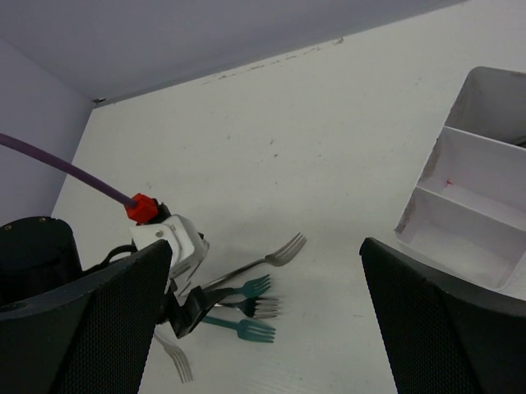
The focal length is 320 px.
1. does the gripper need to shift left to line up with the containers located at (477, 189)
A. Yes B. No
B.
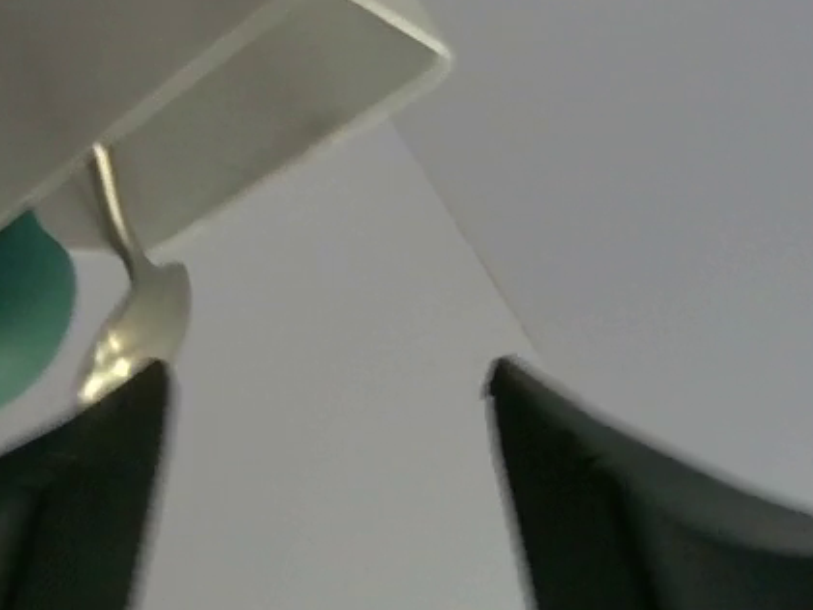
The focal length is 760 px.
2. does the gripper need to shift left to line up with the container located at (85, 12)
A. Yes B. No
A.
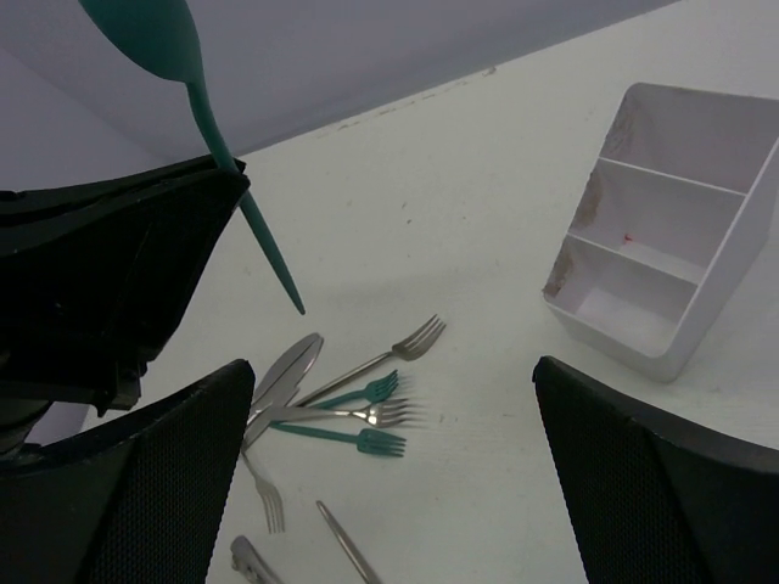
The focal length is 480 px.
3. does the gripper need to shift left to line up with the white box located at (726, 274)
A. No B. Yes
A.
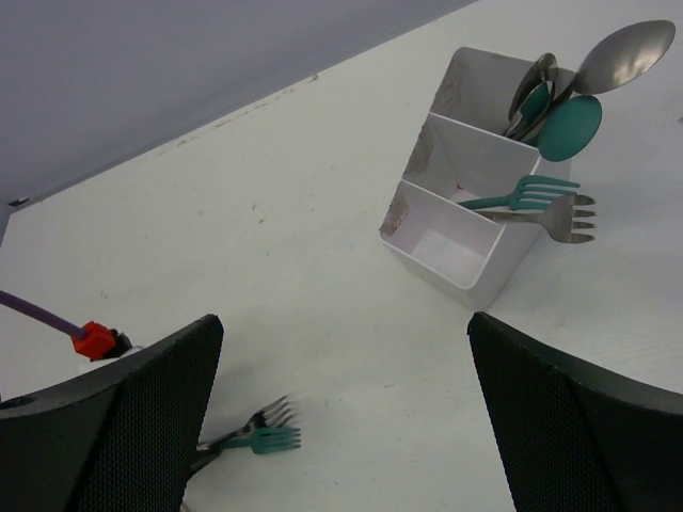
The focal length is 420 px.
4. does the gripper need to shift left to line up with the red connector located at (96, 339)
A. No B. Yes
B.
